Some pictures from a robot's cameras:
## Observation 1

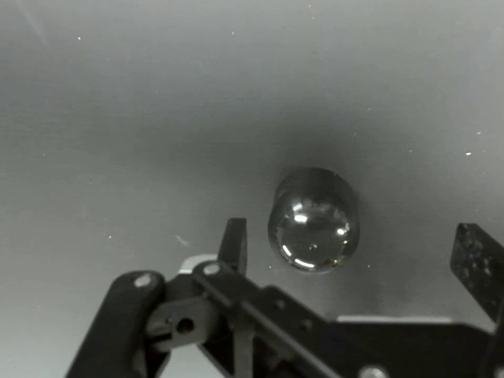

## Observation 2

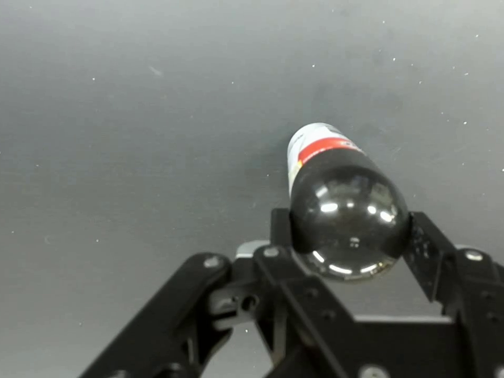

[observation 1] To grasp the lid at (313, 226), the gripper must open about 48 mm.
